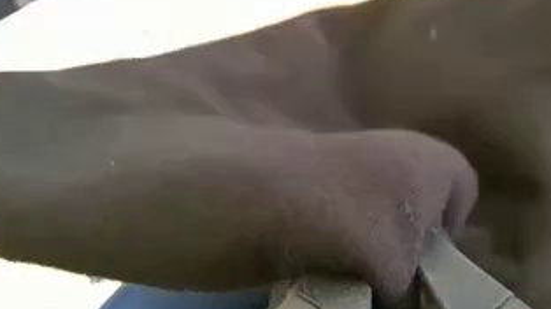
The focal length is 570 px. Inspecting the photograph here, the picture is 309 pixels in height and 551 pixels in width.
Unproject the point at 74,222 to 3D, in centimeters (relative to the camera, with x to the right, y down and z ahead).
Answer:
(-3.8, 1.3, 11.1)

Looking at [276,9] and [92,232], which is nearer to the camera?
[92,232]

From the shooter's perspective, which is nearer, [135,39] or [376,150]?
[376,150]

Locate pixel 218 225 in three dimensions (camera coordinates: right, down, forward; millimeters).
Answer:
(-10, 12, 99)

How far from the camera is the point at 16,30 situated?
1095 millimetres

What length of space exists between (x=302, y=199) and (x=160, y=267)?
0.105 ft

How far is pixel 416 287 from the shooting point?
81mm

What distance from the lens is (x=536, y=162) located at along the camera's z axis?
0.518 feet

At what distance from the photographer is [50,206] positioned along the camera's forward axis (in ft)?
0.373

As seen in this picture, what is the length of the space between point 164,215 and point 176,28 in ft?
3.021

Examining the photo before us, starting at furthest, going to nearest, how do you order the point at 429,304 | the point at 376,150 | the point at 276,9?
1. the point at 276,9
2. the point at 376,150
3. the point at 429,304

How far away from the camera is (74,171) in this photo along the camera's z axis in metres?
0.119

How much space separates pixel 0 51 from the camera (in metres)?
1.059

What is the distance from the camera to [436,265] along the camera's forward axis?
0.273 ft

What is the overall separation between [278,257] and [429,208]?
0.027 metres

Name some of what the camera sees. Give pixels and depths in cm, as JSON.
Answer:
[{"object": "black garment", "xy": [402, 215], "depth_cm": 9.0}]

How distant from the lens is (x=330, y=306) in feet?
0.235
